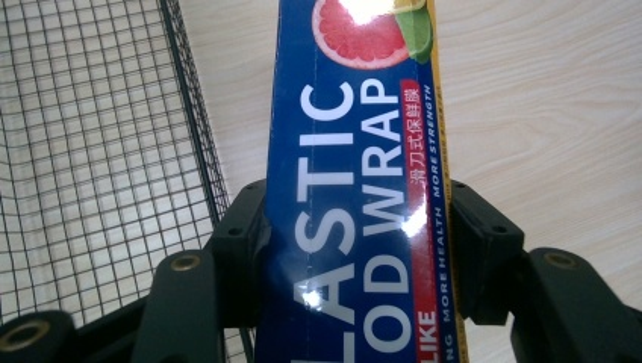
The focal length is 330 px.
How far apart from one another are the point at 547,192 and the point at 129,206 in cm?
34.6

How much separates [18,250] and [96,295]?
2.49 inches

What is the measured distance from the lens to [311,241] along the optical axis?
7.6 centimetres

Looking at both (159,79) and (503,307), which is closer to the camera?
(503,307)

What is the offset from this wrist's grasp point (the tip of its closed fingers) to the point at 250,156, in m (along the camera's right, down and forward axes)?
(-0.066, -0.028, 0.150)

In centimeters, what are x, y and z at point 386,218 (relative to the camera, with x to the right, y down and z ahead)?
(1.5, 0.9, 7.6)

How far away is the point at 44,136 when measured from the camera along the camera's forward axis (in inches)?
9.79

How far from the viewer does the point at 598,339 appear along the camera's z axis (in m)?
0.05

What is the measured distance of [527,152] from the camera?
0.954 ft

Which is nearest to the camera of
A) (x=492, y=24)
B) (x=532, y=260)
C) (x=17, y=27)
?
(x=532, y=260)

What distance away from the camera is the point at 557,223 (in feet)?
0.93

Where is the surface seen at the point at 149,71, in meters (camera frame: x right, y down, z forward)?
(-0.140, -0.090, 0.266)

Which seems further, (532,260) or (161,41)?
(161,41)

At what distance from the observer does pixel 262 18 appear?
0.925 ft

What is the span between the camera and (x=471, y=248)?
7.3 centimetres

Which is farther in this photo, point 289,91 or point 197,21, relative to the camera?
point 197,21

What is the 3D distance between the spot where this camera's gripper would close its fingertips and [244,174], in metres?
0.16

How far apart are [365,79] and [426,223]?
1.55 inches

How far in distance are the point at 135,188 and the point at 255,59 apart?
0.14 m

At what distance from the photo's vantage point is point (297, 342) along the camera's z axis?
71 millimetres

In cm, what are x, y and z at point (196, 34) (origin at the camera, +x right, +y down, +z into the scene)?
(-10.5, -12.4, 27.3)

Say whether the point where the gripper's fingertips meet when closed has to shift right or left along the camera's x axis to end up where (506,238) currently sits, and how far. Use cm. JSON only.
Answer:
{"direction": "right", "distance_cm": 2.9}

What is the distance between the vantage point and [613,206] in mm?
291

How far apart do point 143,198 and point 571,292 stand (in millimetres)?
264

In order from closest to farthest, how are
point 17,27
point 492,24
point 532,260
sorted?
point 532,260, point 17,27, point 492,24

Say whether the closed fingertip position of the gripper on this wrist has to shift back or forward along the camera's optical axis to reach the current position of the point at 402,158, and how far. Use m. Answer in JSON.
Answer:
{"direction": "back", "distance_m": 0.034}

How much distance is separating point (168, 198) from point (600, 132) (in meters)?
0.38
